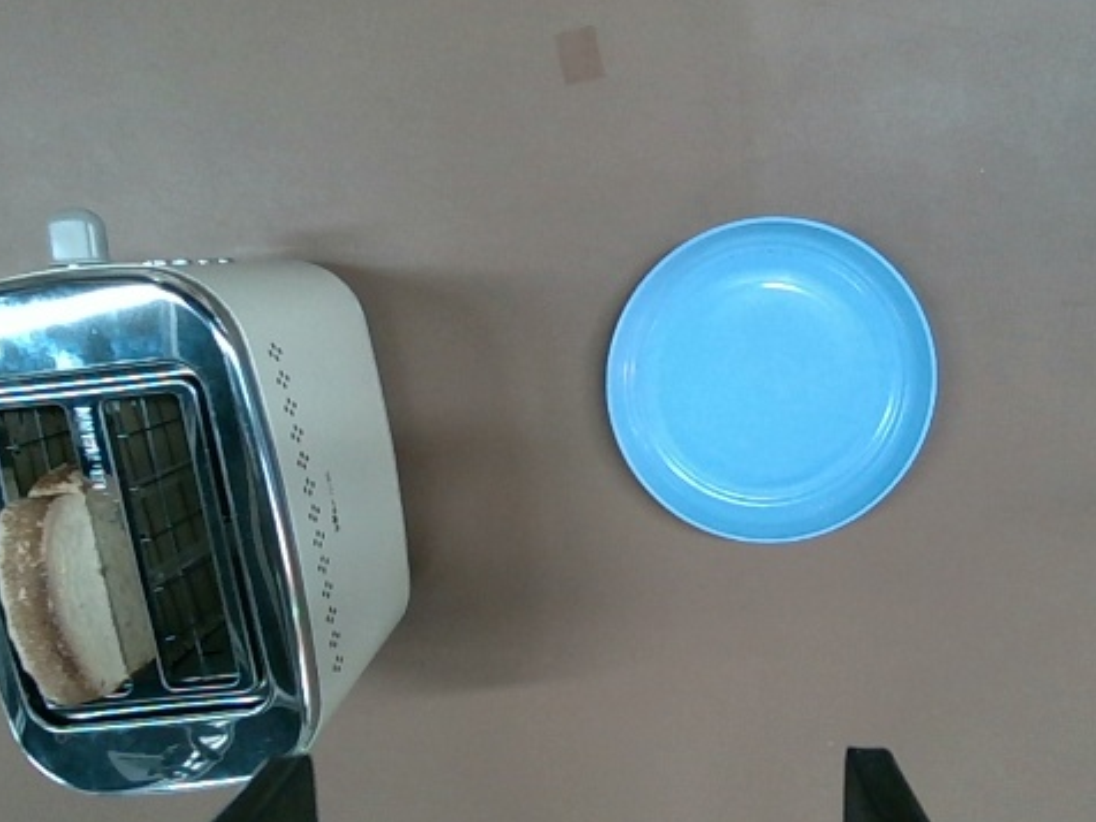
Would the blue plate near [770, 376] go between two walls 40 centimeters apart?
yes

